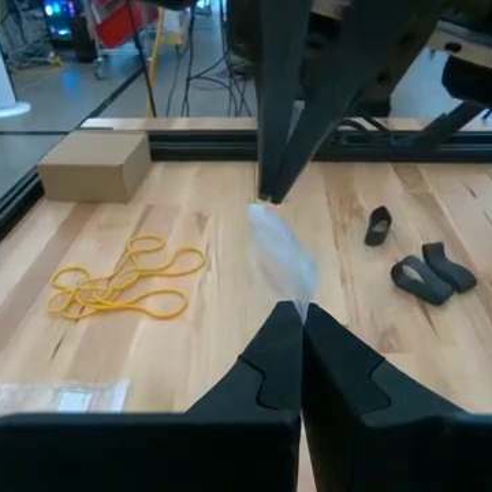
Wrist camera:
width of the small cardboard box seen at 96,166: 5.3 inches
estimated depth of the small cardboard box seen at 96,166: 20.3 inches
